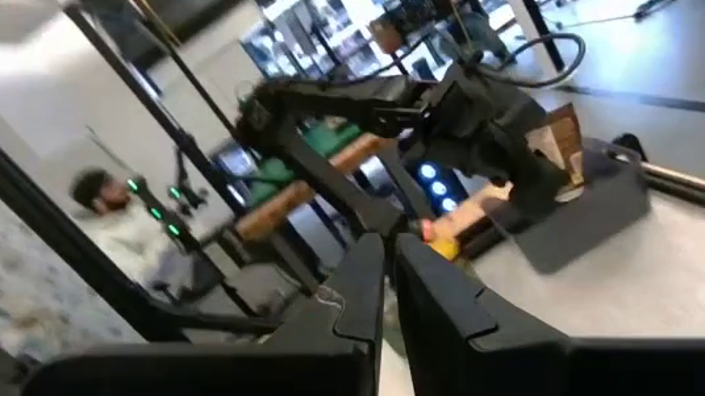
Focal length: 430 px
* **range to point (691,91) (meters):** 2.23
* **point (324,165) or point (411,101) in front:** point (411,101)
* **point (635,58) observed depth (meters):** 2.91
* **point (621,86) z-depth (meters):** 2.73
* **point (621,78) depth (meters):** 2.81
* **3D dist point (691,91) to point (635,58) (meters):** 0.81
